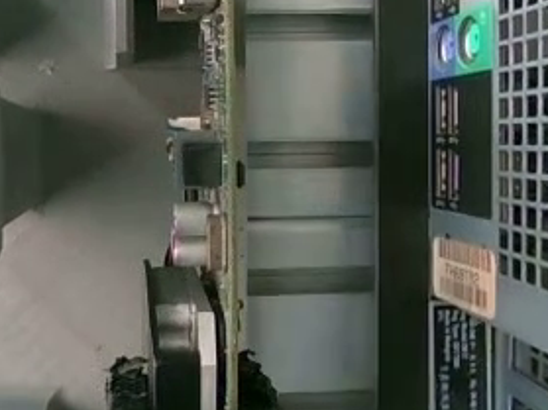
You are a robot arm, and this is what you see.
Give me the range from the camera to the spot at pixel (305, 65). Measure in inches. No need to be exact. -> Estimated at 10 inches.
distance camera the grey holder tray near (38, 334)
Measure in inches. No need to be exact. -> That's 9 inches.
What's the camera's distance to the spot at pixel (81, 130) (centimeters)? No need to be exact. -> 23 centimeters or so.
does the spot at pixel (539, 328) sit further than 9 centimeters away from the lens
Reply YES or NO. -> YES
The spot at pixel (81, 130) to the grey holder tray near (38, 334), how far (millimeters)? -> Best guess: 64 millimeters.
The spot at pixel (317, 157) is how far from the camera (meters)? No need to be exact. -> 0.25 meters.
